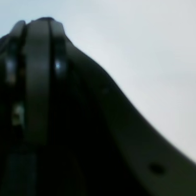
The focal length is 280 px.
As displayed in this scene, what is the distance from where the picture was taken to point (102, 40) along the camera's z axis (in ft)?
0.723

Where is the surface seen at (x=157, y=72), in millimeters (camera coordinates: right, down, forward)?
(42, -20, 221)

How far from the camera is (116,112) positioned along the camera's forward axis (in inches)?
2.98

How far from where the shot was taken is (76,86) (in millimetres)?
88

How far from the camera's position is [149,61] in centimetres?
22.1

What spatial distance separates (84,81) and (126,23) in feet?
0.486

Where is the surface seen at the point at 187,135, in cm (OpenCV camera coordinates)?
(6.1, 2.6, 22.1)

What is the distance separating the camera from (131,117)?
0.075 m

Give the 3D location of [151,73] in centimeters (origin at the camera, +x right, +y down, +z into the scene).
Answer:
(3.8, -1.9, 22.1)

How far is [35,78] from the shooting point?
0.299ft

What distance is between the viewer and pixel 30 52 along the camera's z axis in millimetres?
93

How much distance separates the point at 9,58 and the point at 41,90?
15mm

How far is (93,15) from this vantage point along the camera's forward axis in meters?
0.221

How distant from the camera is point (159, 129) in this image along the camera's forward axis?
22.0 cm
